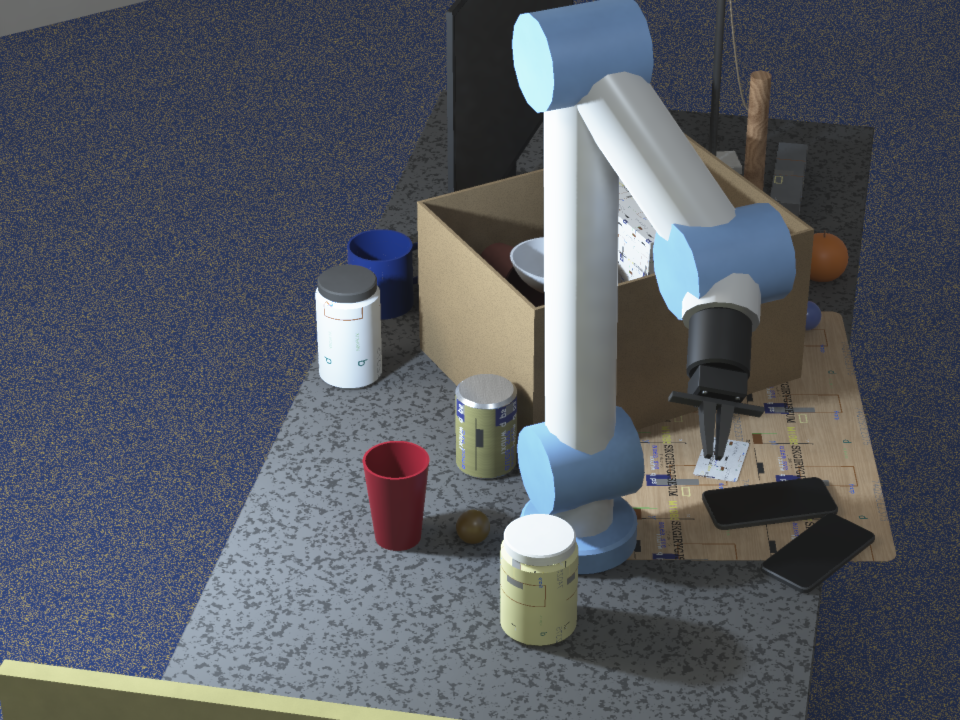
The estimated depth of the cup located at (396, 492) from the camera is 2.59 metres.
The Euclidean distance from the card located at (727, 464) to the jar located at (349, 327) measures 0.50 metres.
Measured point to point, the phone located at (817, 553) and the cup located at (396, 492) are 0.49 metres apart.
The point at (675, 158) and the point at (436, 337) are 0.71 metres apart.
